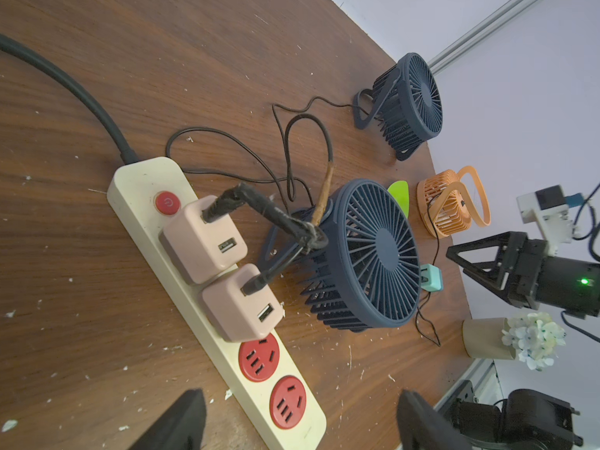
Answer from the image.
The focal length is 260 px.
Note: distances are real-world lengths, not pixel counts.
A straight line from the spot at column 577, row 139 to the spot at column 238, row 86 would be 68cm long.
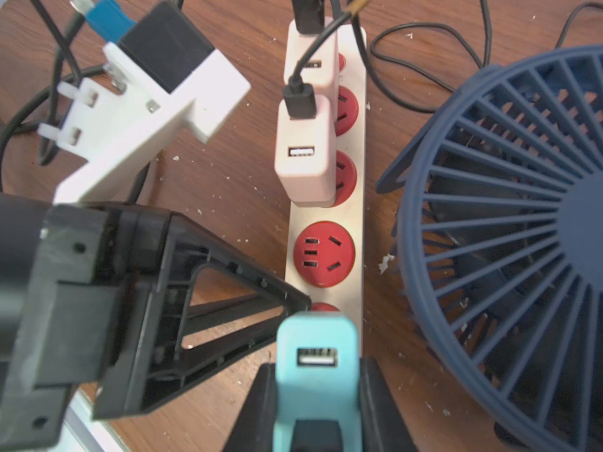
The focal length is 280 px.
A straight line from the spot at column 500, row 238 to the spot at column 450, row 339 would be 4cm long.
